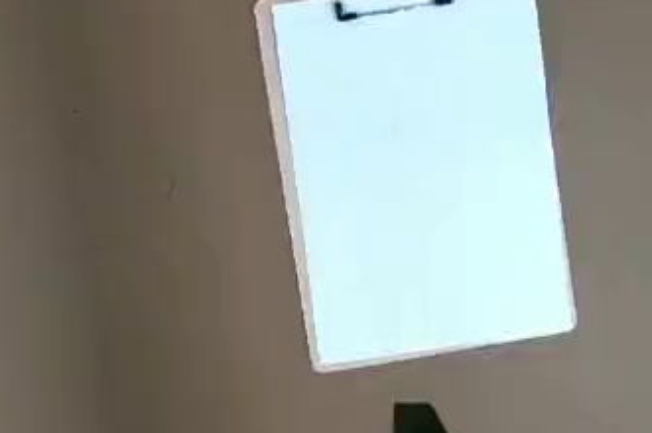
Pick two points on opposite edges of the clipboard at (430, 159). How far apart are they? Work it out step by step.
Physical size ≈ 22.1 cm
Edge pixels: (283, 182), (549, 142)
Size in pixels = √((549 - 283)² + (182 - 142)²) = 269 px
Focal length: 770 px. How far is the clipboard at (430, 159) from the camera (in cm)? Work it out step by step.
Distance = focal length × physical size / size in pixels = 770 × 22.1 / 269 = 63.3 cm
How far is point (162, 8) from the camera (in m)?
0.618
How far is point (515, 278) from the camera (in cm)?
62.7
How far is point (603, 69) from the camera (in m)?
0.621
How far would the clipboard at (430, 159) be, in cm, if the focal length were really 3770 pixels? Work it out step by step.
Distance = focal length × physical size / size in pixels = 3770 × 22.1 / 269 = 309.7 cm
